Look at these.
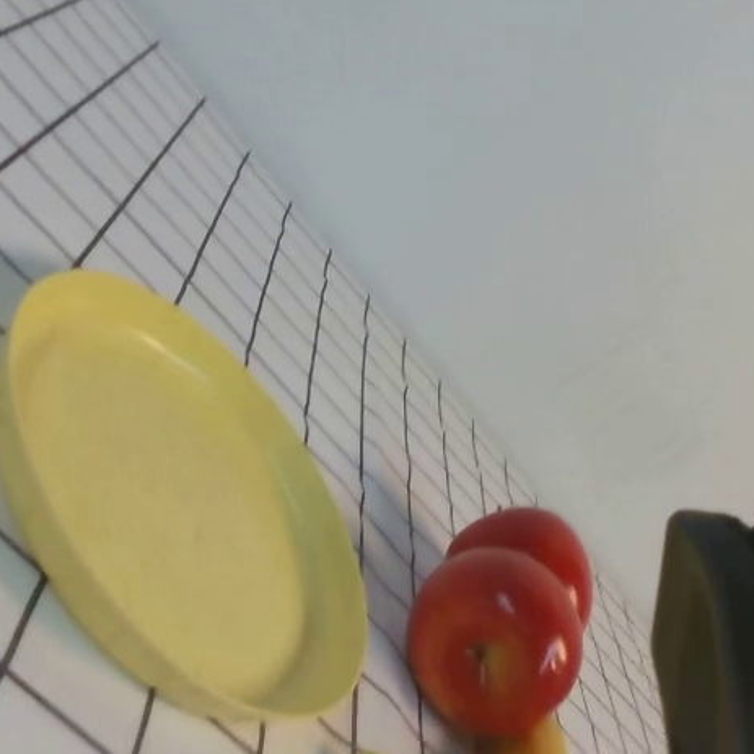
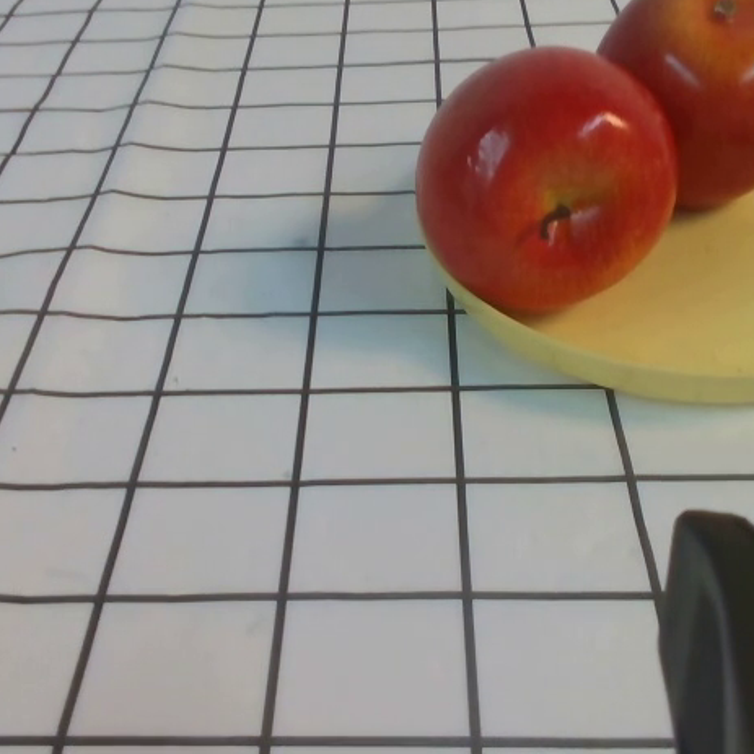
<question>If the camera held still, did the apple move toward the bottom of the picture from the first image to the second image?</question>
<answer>no</answer>
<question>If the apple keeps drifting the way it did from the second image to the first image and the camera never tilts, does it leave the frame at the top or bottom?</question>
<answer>bottom</answer>
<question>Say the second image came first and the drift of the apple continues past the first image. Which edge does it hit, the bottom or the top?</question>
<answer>the bottom</answer>
